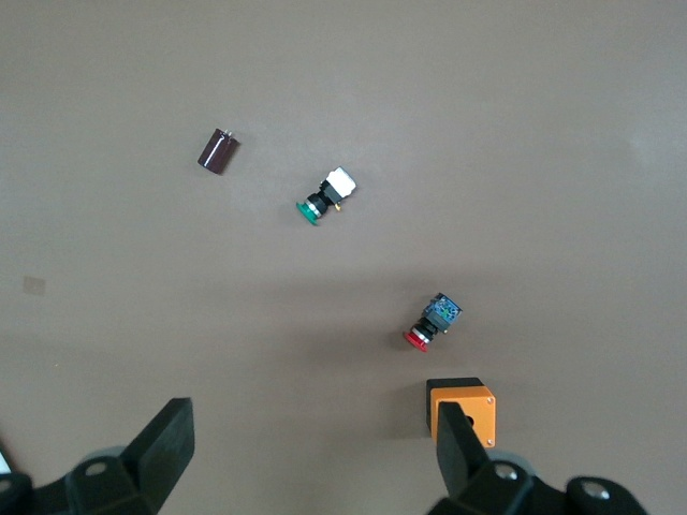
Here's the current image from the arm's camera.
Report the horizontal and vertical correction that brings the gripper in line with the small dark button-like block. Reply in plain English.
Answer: The in-plane displacement between the gripper axis and the small dark button-like block amounts to 0.145 metres to the left and 0.158 metres up.
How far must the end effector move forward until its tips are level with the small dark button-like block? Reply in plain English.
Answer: Counting only the direction the gripper points, the small dark button-like block is ahead of the jaw tips by 0.385 metres.
